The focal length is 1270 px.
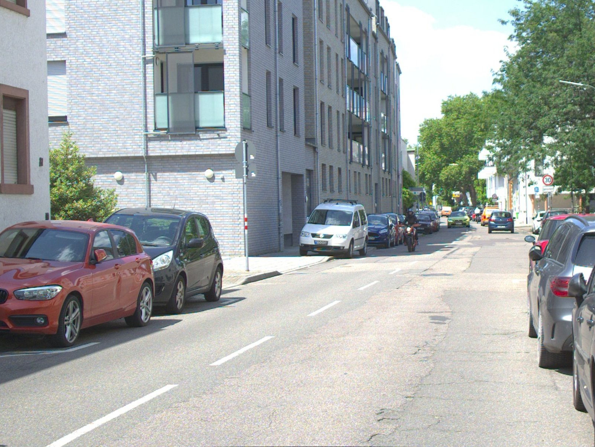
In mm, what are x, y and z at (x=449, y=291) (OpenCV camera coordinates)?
(2746, 1217, 22959)

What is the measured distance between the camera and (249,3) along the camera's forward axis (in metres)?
40.5

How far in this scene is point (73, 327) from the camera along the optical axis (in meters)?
14.9

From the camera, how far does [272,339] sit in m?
14.6

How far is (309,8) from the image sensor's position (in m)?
52.6

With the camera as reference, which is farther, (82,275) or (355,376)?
(82,275)

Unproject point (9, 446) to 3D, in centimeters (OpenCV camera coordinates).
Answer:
(-180, 138, 797)

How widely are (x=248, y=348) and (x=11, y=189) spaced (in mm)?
9274

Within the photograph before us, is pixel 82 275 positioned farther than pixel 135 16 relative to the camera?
No

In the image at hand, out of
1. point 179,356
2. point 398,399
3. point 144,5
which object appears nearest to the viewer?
point 398,399

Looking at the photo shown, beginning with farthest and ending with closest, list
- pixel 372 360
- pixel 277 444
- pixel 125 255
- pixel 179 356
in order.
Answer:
pixel 125 255, pixel 179 356, pixel 372 360, pixel 277 444

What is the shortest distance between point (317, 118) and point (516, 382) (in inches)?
1817

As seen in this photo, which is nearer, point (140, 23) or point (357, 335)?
point (357, 335)

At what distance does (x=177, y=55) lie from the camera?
1674 inches

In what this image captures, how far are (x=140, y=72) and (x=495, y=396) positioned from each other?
106 feet

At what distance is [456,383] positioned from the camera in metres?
10.8

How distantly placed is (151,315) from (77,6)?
25732 millimetres

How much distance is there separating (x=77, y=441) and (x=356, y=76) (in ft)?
199

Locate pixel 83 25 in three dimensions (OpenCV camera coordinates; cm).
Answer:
(-696, -637, 4137)

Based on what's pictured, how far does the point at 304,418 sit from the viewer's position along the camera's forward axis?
8835 mm

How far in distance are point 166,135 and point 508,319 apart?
2496 centimetres

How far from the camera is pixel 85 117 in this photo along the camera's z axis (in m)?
41.4

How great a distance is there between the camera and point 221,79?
4735cm
